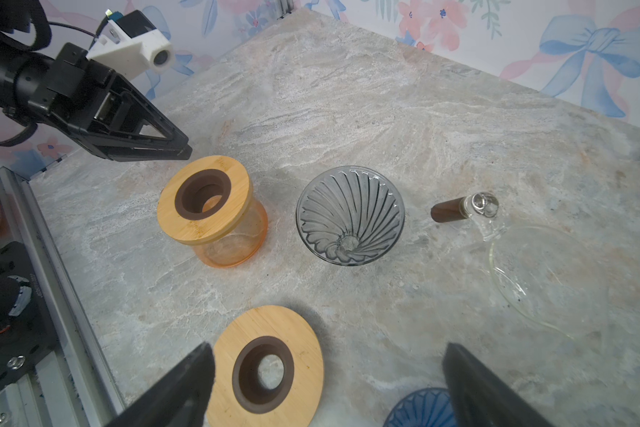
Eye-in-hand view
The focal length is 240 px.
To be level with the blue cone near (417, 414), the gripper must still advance 0.042 m.
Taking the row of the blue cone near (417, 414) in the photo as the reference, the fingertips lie above it.
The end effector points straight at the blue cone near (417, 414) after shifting 0.071 m to the right and 0.127 m down.
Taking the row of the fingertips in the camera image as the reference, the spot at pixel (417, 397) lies below it.
